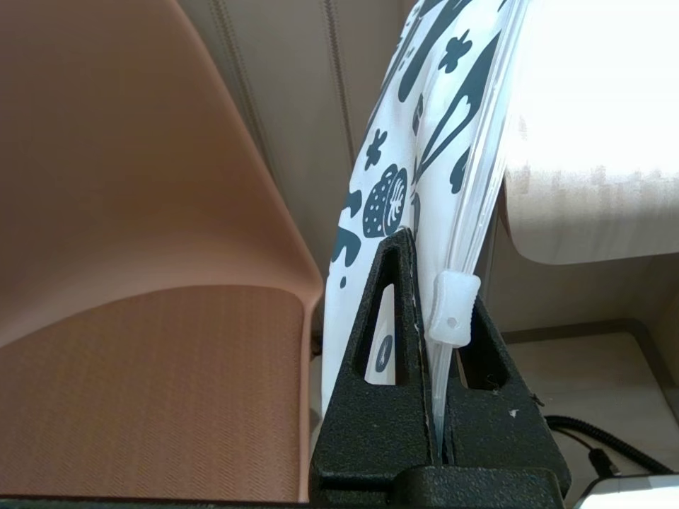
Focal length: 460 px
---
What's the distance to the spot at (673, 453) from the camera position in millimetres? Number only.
1066
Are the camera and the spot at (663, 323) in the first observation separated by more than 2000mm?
no
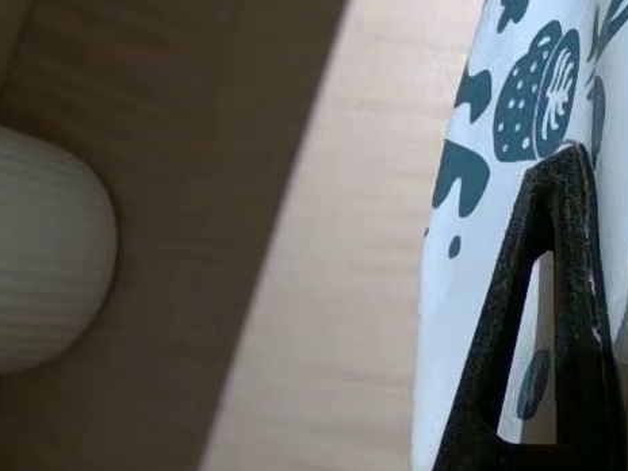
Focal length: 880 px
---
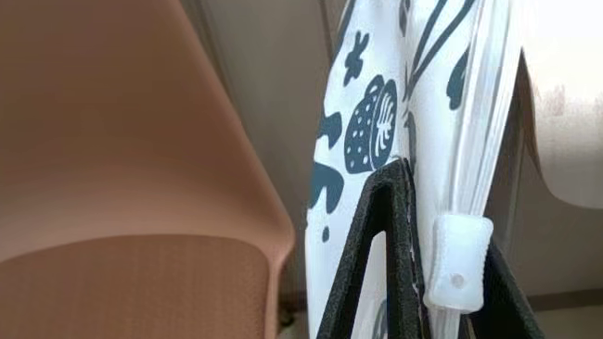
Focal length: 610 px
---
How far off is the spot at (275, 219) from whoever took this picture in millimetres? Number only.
639
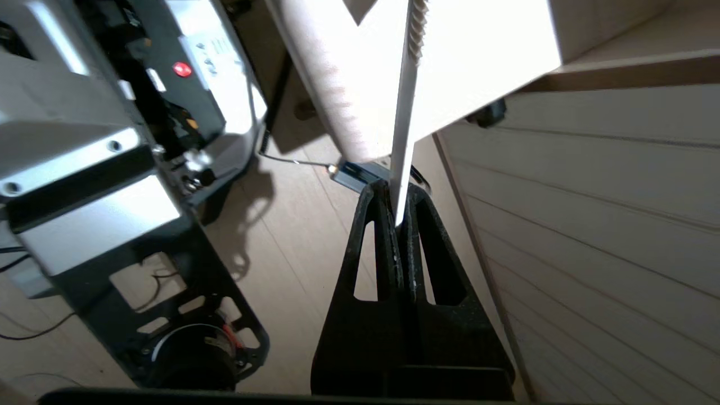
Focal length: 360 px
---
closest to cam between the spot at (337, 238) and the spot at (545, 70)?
spot at (545, 70)
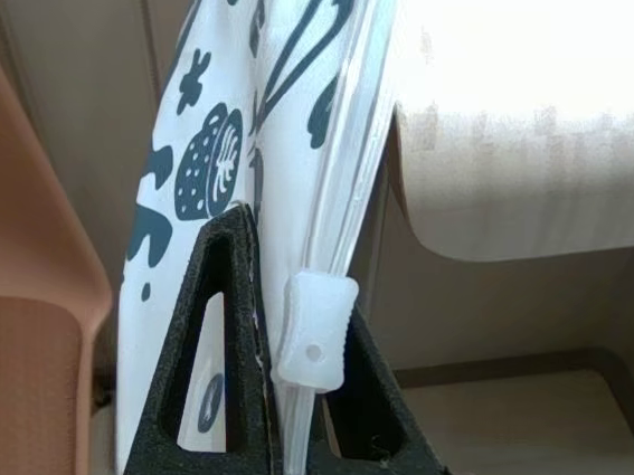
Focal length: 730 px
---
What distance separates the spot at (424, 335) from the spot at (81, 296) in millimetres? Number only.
752
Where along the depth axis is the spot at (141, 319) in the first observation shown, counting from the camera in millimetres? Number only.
645
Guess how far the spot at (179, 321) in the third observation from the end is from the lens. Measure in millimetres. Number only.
589
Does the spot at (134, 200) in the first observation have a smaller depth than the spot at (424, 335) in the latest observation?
yes
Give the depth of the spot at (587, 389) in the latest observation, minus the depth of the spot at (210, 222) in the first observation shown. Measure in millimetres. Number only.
722
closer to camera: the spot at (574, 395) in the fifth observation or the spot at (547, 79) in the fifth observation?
spot at (547, 79) in the fifth observation
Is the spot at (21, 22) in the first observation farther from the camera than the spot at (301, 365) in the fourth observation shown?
no
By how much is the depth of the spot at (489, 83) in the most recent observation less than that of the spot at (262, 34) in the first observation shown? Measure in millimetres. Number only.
345
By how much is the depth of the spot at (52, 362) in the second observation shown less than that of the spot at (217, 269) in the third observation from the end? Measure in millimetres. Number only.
265
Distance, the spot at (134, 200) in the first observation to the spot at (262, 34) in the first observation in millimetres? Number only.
277
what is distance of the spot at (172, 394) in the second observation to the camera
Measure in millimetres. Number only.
334
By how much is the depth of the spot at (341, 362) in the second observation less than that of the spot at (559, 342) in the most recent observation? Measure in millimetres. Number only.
1039
